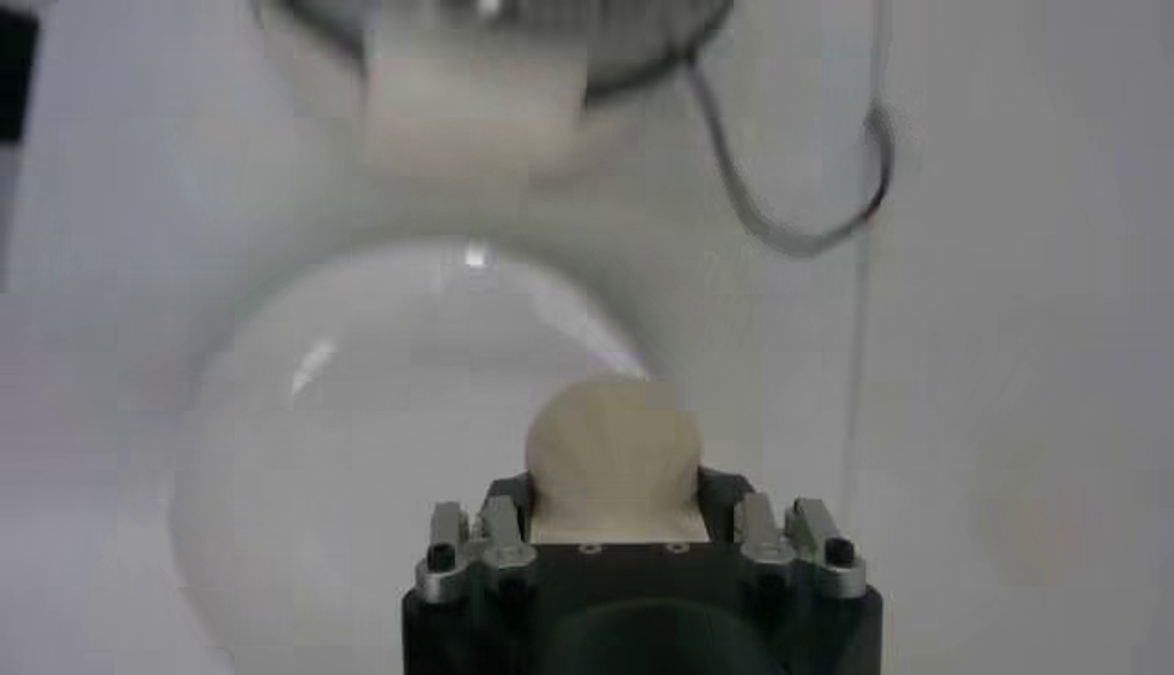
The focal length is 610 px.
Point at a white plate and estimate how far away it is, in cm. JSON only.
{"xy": [332, 441], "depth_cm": 38.8}
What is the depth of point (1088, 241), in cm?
59.9
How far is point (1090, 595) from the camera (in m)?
0.582
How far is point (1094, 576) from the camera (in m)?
0.584
